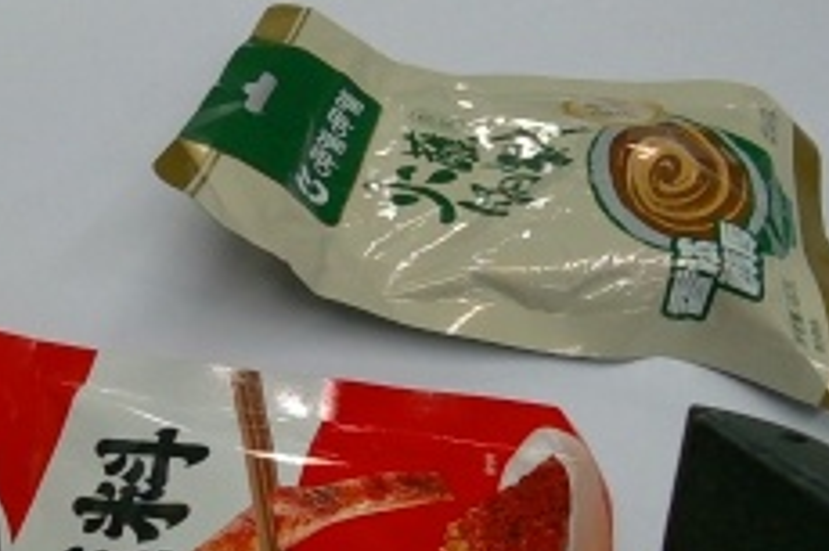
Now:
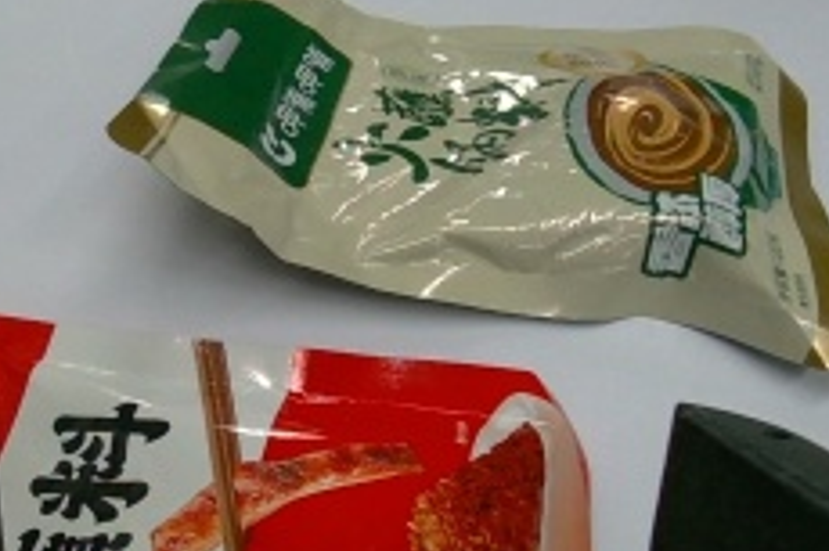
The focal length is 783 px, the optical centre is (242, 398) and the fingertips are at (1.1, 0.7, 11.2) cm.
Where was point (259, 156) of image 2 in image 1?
[295, 195]
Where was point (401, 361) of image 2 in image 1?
[432, 394]
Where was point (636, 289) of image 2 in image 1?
[656, 330]
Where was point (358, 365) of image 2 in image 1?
[390, 397]
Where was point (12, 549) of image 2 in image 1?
out of view
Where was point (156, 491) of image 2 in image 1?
[197, 513]
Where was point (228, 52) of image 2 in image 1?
[265, 95]
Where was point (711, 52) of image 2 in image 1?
[727, 105]
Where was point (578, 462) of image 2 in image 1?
[602, 495]
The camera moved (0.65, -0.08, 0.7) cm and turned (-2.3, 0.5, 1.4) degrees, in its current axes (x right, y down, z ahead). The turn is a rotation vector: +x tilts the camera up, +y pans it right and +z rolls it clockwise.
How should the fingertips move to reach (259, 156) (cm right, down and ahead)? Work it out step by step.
In image 1: (295, 195)
Lens distortion: small
Without the rotation = (295, 195) rotated by (2.3, -0.5, -1.4) degrees = (283, 160)
Shift in x = 283 - 259 = 24 px
Pixels from centre = 283 - 242 = 41 px
Depth = (focal length · move right - pixels from centre · move ahead) / shift = (783 · 0.65 - 41 · 0.7) / 24 = (508.95 - 28.7) / 24 = 480.25 / 24 = 20.0 cm
Right of the camera = (x - centre x) · depth / focal length = (259 - 242) · 20.0 / 783 = 0.4 cm
Down from the camera = (y - centre y) · depth / focal length = (156 - 398) · 20.0 / 783 = -6.2 cm
From the fingertips = (right, down, depth) - fingertips = (0.4, -6.2, 20.0) - (1.1, 0.7, 11.2) = (-0.7, -6.9, 8.8) cm
If I closed now, would that point be between the fingertips? no
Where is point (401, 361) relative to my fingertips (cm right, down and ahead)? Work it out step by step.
In image 1: (432, 394)
Lens distortion: small
Without the rotation = (432, 394) rotated by (2.3, -0.5, -1.4) degrees = (424, 358)
Shift in x = 424 - 401 = 23 px
Pixels from centre = 424 - 242 = 182 px
Depth = (focal length · move right - pixels from centre · move ahead) / shift = (783 · 0.65 - 182 · 0.7) / 23 = (508.95 - 127.4) / 23 = 381.55 / 23 = 16.6 cm
Right of the camera = (x - centre x) · depth / focal length = (401 - 242) · 16.6 / 783 = 3.4 cm
Down from the camera = (y - centre y) · depth / focal length = (361 - 398) · 16.6 / 783 = -0.8 cm
From the fingertips = (right, down, depth) - fingertips = (3.4, -0.8, 16.6) - (1.1, 0.7, 11.2) = (2.3, -1.5, 5.4) cm
If I closed now, would that point be between the fingertips? no
